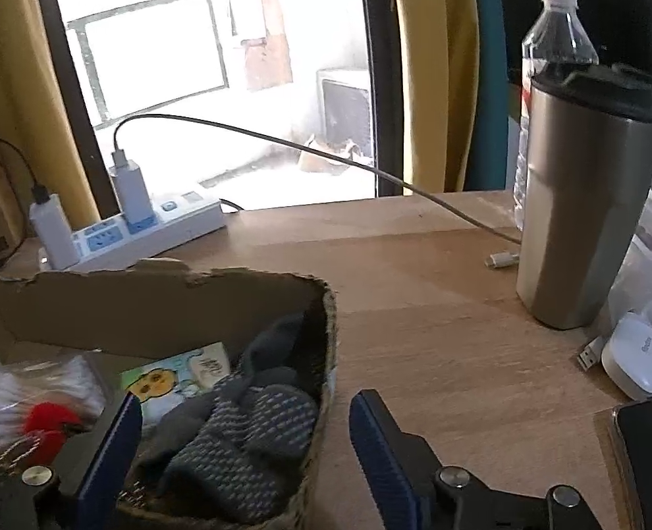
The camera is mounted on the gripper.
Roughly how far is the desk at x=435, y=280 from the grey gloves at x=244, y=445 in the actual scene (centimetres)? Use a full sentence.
The distance from the desk at x=435, y=280 to the grey gloves at x=244, y=445 is 21.5 cm.
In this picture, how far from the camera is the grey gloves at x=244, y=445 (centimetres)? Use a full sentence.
Along the camera's viewing axis, the grey gloves at x=244, y=445 is 12.7 cm out.
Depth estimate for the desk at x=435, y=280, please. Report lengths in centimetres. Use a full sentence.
The distance from the camera to the desk at x=435, y=280 is 30.4 cm.
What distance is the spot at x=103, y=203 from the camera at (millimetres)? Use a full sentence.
The depth of the spot at x=103, y=203 is 674 mm.
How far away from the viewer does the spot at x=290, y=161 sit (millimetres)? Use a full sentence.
In camera coordinates, the spot at x=290, y=161 has a depth of 2100 mm.
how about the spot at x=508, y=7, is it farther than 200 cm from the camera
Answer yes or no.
no
